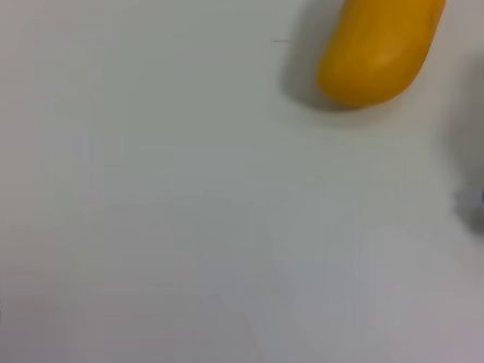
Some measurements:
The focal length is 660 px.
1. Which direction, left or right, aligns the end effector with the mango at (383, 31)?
Right.
